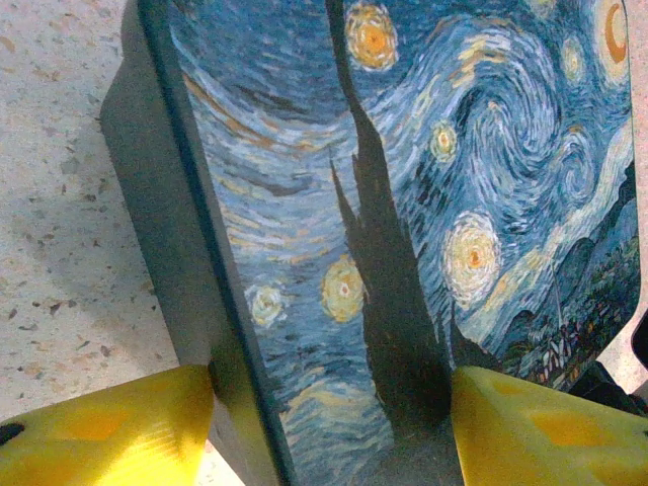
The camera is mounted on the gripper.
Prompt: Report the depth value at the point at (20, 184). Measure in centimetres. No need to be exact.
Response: 10 centimetres.

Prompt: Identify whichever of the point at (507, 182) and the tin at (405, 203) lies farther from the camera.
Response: The point at (507, 182).

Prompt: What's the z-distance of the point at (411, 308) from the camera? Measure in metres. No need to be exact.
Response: 0.09 metres.

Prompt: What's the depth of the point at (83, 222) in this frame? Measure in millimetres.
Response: 111 millimetres.

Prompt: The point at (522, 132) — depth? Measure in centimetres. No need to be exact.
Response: 10 centimetres.

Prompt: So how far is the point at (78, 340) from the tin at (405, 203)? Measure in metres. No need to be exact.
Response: 0.10 metres.

